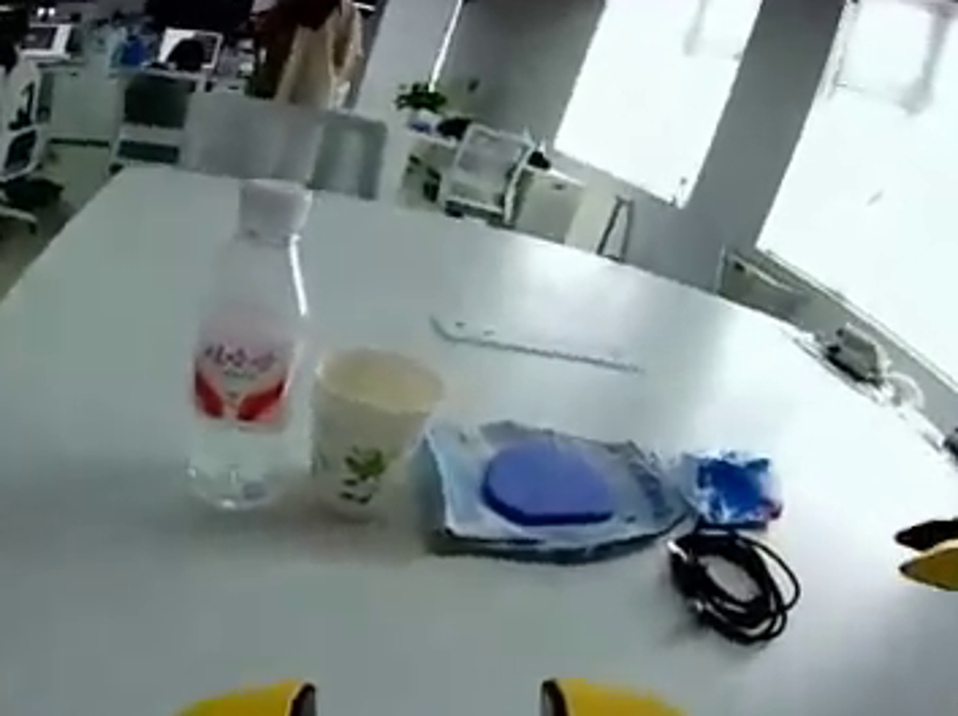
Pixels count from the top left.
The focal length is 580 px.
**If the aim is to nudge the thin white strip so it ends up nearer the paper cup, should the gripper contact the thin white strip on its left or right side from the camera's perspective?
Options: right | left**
right

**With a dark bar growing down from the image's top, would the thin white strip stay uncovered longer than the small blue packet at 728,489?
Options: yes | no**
no

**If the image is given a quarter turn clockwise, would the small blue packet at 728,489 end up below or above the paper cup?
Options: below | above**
below

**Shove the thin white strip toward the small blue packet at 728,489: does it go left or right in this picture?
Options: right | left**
right

